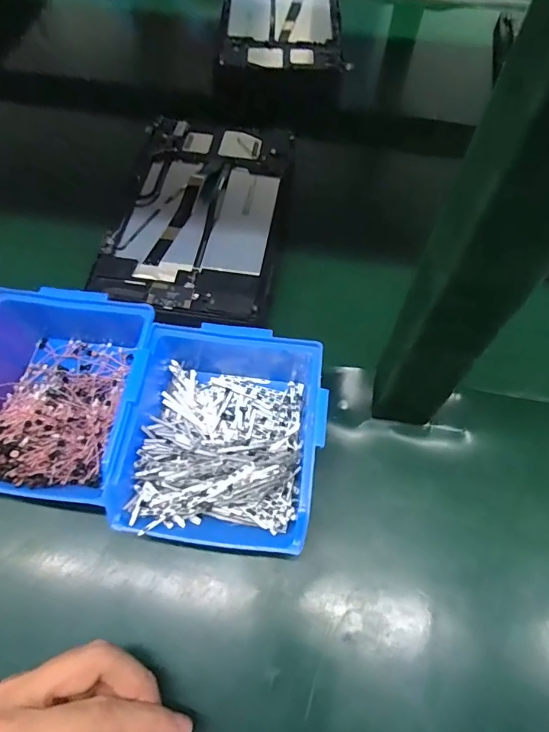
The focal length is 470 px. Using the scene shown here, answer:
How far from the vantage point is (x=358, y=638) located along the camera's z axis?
29.8 centimetres

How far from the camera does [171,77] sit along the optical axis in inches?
49.75

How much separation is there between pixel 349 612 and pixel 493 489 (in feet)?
0.43

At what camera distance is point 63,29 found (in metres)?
1.05

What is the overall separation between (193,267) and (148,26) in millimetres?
1096

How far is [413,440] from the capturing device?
35.6 centimetres

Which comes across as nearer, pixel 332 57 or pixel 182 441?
pixel 182 441

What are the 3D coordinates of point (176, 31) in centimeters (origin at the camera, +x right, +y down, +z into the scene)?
(-25.0, -85.6, 120.0)

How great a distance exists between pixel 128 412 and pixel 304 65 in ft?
1.62

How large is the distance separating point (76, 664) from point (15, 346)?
225mm

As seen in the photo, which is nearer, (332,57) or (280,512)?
(280,512)

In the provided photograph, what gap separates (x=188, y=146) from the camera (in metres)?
0.49

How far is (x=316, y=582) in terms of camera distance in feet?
1.02

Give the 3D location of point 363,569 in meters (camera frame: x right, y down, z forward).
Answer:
(0.060, 0.137, 0.315)

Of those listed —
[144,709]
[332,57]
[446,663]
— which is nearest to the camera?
[144,709]

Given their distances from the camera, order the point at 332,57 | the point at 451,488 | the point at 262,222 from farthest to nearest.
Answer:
1. the point at 332,57
2. the point at 262,222
3. the point at 451,488

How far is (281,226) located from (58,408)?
0.870 ft

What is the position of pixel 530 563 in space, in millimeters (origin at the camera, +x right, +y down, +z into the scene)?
(172, 133, 316)

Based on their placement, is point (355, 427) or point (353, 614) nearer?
point (353, 614)

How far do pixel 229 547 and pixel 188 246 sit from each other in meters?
0.26

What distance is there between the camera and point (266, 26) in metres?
0.60

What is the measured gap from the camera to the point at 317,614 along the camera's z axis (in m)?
0.30

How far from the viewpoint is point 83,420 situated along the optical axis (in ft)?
1.07
